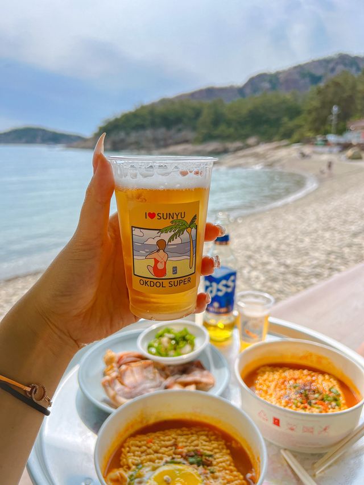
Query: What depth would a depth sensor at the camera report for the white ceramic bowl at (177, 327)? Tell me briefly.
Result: Roughly 0.759 m.
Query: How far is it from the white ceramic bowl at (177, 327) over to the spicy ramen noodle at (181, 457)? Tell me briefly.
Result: The distance is about 0.279 m.
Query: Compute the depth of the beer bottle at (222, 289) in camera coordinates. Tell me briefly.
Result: Estimated at 0.755 m.
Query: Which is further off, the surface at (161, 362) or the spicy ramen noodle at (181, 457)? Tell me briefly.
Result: I think the surface at (161, 362).
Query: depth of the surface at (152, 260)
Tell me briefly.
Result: That's 0.477 m.
